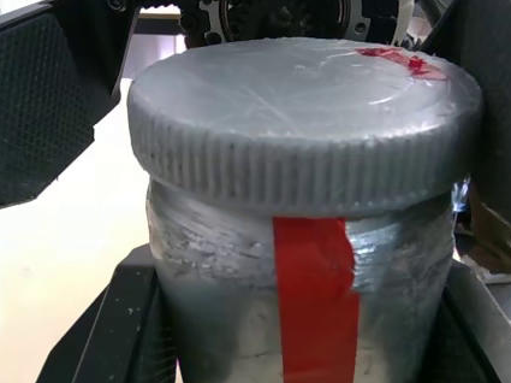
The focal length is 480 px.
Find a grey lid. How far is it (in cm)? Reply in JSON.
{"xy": [303, 107], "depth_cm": 5.8}
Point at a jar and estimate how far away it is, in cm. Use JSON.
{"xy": [225, 340], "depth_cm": 6.5}
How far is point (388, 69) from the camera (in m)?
0.069
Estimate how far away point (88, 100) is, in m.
0.088
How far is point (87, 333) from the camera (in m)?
0.066
